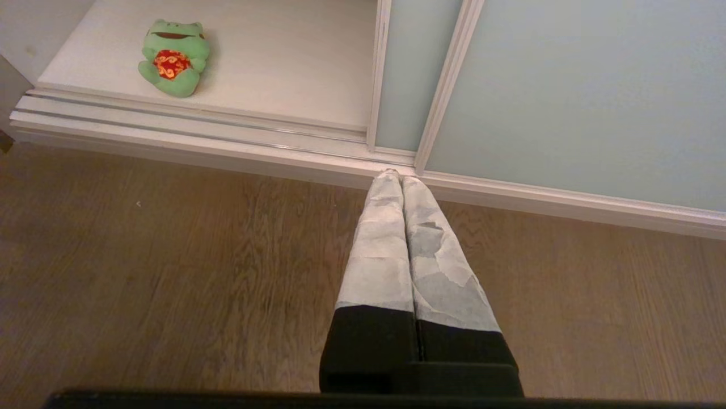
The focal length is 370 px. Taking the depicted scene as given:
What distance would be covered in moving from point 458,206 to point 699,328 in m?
0.523

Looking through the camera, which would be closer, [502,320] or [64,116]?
[502,320]

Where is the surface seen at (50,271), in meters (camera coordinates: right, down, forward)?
(-0.580, 0.121, 0.672)

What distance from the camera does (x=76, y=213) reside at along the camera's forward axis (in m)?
0.725

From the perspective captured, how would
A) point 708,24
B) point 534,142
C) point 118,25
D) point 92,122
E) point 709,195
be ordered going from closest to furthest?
point 708,24 → point 534,142 → point 709,195 → point 92,122 → point 118,25

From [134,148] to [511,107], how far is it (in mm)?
743

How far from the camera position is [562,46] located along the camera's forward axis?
45.0 cm

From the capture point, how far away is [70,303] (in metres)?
0.650

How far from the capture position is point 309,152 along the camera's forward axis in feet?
2.431

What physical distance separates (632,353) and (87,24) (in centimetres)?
135.1

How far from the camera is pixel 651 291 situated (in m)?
0.736

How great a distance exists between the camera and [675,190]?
0.669 metres

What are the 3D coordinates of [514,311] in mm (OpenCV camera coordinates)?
(289, 202, 698)

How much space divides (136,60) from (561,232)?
1001 mm

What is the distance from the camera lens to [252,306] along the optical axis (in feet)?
2.193

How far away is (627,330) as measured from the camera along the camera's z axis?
27.46 inches

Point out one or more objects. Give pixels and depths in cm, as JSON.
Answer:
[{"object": "frog", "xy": [173, 57], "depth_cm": 72.9}]
